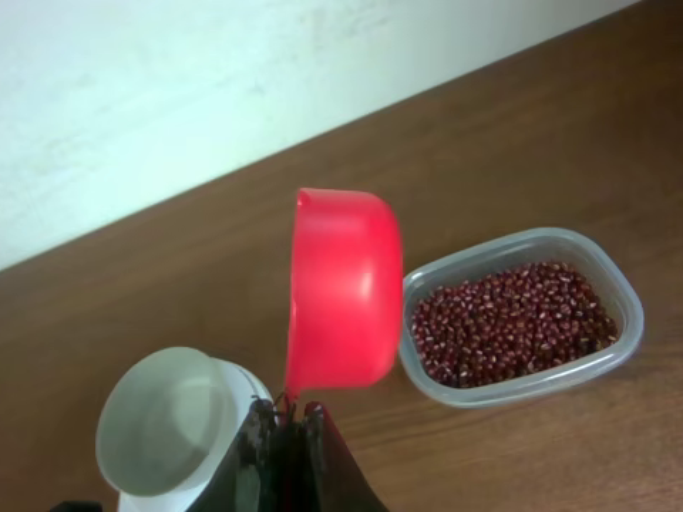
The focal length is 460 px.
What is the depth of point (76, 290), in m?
0.63
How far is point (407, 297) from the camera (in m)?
0.38
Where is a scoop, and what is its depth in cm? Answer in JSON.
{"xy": [346, 256], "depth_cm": 9.5}
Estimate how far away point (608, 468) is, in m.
0.32
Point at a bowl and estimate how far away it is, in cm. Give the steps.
Pixel: (542, 243)
Edge pixels: (492, 240), (540, 395)
Apparent span = √((540 − 492)² + (395 − 240)²) = 162 px
Real span ≈ 12.1 cm
Depth = focal length × real span / apparent span = 460 × 12.1 / 162 = 34.4 cm
